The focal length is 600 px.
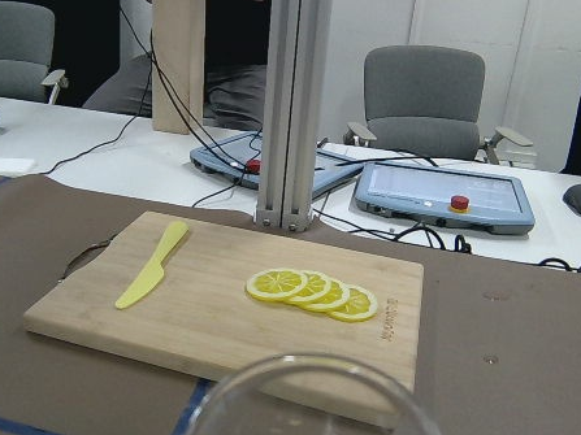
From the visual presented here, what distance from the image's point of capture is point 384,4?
2424 millimetres

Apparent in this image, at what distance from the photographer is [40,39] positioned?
2480 millimetres

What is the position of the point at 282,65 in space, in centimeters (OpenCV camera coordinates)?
(-0.8, -16.6, 65.0)

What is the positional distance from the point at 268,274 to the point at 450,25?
6.884ft

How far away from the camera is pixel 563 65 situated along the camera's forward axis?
94.15 inches

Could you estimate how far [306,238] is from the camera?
2.320 feet

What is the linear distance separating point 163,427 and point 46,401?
0.303ft

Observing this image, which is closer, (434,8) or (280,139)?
(280,139)

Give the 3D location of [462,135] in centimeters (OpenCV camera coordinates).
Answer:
(60.1, -28.9, 213.9)

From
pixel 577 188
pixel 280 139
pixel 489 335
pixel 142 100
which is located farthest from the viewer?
pixel 142 100

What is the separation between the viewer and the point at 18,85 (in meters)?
2.491

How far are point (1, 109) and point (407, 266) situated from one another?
122.4cm

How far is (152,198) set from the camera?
1.053m

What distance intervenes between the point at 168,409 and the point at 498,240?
70.7 cm

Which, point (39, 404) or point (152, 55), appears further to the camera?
point (152, 55)

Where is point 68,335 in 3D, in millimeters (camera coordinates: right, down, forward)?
(-189, 101, 507)

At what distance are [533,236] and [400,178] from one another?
0.254 meters

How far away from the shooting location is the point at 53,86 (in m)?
2.428

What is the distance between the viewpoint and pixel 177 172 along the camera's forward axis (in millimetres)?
1172

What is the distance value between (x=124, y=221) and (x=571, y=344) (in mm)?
499

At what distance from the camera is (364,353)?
1.664 feet

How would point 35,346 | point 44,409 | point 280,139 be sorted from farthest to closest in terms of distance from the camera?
point 280,139 → point 35,346 → point 44,409
